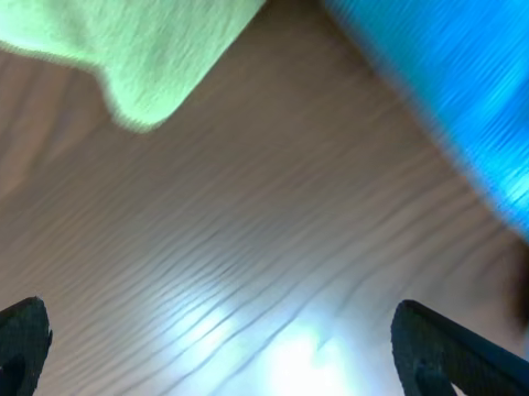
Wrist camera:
[request] How far forward, along the gripper's axis, is the green cloth at (149, 43) from the tips of the jaws in centimeters?
[reply] approx. 9.8cm
[request] Tell me if the green cloth at (149, 43) is further right than the fingers.
[reply] no
[request] How far do you have to raise or lower the gripper, in its own frame, to point straight at the green cloth at (149, 43) in centimeters?
[reply] up by 6.7cm
